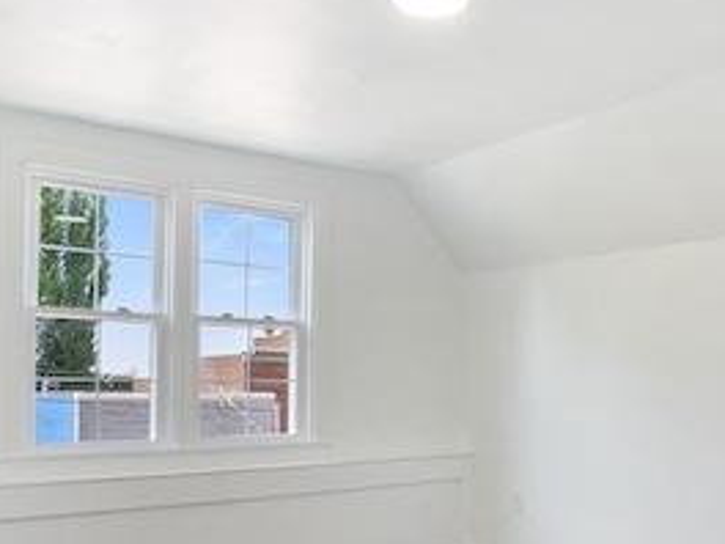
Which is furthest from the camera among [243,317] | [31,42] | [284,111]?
[243,317]

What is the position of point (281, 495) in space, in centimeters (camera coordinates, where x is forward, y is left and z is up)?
(468, 41, -116)

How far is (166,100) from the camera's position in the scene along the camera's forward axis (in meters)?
4.00

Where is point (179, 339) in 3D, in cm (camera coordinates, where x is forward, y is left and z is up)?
(458, 86, -34)

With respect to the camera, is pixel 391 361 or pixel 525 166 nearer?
pixel 525 166

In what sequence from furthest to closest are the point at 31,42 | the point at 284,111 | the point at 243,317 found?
the point at 243,317
the point at 284,111
the point at 31,42

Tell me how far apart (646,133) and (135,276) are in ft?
8.17

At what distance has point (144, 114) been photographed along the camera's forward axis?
423 centimetres

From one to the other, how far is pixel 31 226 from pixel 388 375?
1963mm

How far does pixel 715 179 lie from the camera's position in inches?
147

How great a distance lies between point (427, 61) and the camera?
336cm

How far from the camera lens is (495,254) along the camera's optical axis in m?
5.19

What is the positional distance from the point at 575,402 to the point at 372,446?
119 cm

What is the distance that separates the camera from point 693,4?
2.67 metres

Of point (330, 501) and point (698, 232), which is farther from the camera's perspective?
point (330, 501)

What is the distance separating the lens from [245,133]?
14.7 ft

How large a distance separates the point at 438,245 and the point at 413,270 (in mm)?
241

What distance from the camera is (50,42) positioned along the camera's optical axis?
3.41 metres

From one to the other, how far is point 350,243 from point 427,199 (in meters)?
0.51

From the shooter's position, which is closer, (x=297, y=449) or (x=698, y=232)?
(x=698, y=232)

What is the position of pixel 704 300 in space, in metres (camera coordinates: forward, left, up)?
(4.09, -1.62, -0.13)

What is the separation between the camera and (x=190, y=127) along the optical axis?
174 inches

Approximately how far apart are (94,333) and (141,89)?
122 cm
